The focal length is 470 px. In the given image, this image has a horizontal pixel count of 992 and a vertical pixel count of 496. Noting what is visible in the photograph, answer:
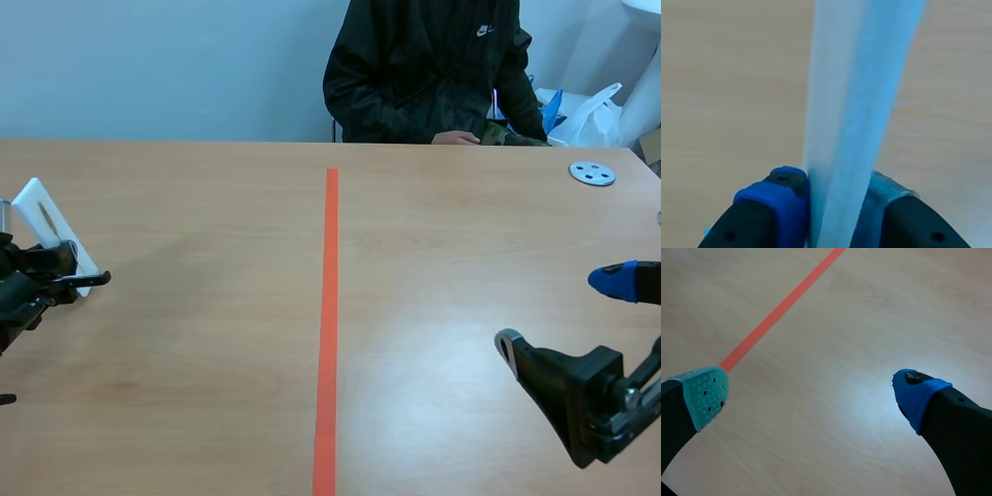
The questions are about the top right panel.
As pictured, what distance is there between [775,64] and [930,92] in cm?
8.2

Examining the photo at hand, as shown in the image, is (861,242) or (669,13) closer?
(861,242)

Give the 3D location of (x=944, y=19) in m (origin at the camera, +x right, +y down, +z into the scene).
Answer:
(0.070, -0.062, 0.293)

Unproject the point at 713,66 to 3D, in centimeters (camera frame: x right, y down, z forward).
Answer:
(-6.0, -3.0, 24.3)

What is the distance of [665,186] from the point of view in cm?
19.0

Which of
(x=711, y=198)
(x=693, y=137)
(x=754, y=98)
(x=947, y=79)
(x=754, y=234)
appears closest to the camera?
(x=754, y=234)

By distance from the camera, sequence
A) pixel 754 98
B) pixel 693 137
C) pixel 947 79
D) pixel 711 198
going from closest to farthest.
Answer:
1. pixel 711 198
2. pixel 693 137
3. pixel 754 98
4. pixel 947 79

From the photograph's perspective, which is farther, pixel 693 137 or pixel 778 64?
pixel 778 64

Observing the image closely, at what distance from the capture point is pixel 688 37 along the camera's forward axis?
25.7 cm

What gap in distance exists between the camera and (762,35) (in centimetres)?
26.4

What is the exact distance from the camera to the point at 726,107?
22.4 cm

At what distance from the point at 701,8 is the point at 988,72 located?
0.550 ft

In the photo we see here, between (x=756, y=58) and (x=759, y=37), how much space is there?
0.059 ft

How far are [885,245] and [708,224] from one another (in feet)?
0.325

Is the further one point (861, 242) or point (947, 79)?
point (947, 79)

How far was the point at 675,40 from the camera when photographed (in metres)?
0.254

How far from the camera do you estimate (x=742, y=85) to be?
23.6 centimetres

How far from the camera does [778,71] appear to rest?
246mm

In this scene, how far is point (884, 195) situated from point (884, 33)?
5.2 cm

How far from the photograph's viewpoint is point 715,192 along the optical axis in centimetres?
19.1

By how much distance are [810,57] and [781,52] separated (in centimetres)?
1.6

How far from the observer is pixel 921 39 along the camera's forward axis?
0.278 meters

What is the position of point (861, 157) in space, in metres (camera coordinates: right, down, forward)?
(0.006, 0.006, 0.078)
